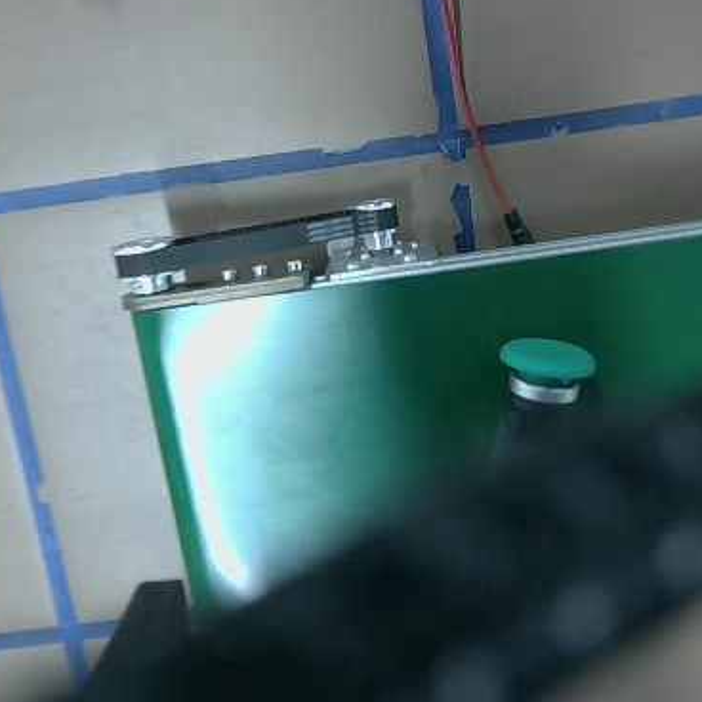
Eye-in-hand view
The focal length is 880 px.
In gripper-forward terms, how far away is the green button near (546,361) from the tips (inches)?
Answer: 8.5 inches
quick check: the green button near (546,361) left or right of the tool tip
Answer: right
